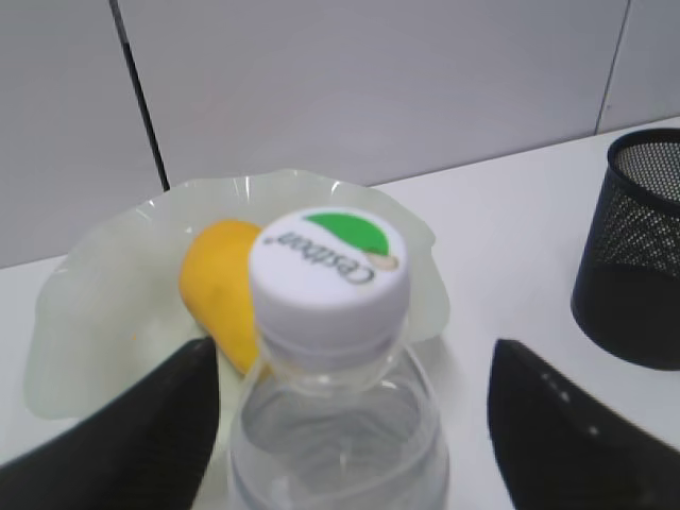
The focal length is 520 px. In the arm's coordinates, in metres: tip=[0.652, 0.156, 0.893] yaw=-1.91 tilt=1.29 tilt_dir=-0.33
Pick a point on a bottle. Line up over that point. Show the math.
Bottle: pixel (336, 429)
Spot straight below the gripper: (352, 391)
Error right in the picture ≈ -0.004 m
Error up in the picture ≈ -0.008 m
Picture right, in the arm's axes = (cos(yaw), sin(yaw)) = (cos(-1.91), sin(-1.91)) = (-0.333, -0.943)
Picture up, in the arm's axes = (-sin(yaw), cos(yaw)) = (0.943, -0.333)
Move = error right · picture right + error up · picture up = -0.004 · (-0.333, -0.943) + (-0.008) · (0.943, -0.333) = (-0.006, 0.006) m
New position = tip + move = (0.652, 0.156) + (-0.006, 0.006) = (0.646, 0.162) m
Length of the move = √((-0.006)² + 0.006²) = 0.008 m
Lined up already (within 0.02 m)? 0.008 < 0.02, so yes
